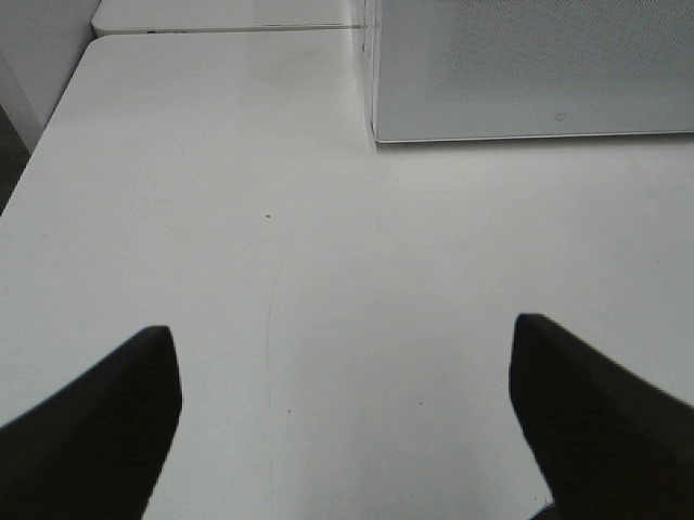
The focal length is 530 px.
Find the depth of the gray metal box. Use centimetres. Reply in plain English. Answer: About 46.7 cm from the camera.
